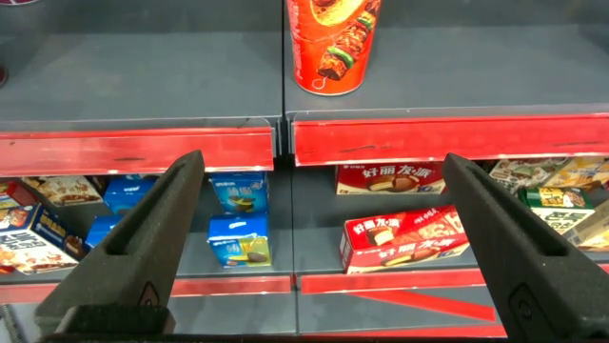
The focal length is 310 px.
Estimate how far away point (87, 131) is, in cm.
26.7
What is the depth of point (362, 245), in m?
0.52
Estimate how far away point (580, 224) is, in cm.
57.1
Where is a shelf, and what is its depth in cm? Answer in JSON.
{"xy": [143, 67], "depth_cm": 31.5}
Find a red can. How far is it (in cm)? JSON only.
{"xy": [328, 43], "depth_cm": 25.0}
